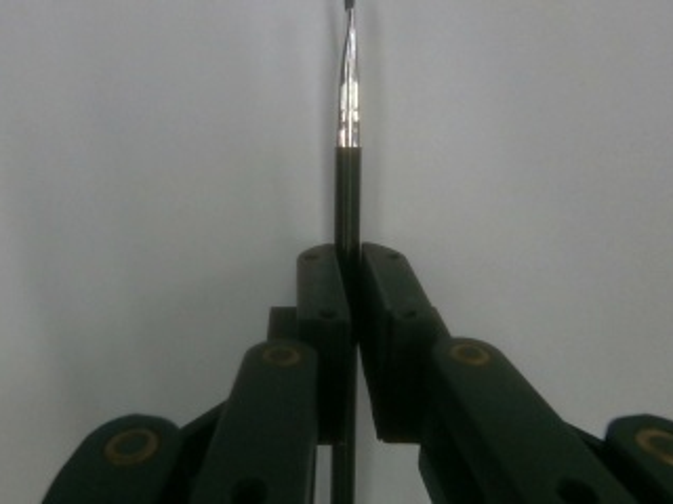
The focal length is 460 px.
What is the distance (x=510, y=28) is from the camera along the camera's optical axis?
121 mm

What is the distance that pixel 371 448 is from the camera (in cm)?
10.7

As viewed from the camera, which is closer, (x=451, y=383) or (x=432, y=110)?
(x=451, y=383)

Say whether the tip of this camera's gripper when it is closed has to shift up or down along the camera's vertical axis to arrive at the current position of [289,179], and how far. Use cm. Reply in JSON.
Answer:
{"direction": "up", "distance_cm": 2.5}

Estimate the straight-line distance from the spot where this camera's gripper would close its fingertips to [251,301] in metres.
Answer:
0.025

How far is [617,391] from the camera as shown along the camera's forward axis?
13.0cm

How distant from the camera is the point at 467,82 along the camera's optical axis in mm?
121

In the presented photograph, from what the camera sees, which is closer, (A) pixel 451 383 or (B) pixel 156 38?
(A) pixel 451 383

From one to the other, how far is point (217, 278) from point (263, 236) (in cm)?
1.7

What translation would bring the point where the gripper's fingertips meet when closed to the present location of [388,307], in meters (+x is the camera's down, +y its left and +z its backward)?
(0.003, -0.008, 0.036)

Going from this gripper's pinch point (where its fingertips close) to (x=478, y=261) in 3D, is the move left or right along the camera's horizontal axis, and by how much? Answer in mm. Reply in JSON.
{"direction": "right", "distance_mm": 37}

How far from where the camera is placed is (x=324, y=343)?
75mm

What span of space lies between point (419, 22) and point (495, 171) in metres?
0.043

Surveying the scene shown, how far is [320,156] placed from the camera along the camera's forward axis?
11.9 cm

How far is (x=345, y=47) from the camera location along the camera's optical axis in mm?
117

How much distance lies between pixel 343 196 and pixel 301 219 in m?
0.013

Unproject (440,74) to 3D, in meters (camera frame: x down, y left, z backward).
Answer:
(-0.046, -0.027, -0.120)

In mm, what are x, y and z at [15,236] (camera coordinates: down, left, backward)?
(-4, 84, -114)

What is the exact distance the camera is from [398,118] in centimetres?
12.0

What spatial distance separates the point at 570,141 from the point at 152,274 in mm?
115

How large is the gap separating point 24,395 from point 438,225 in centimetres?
12.0

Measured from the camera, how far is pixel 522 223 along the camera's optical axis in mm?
125

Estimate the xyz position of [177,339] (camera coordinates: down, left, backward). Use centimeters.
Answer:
(2.3, 4.2, -11.9)

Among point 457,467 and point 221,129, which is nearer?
point 457,467
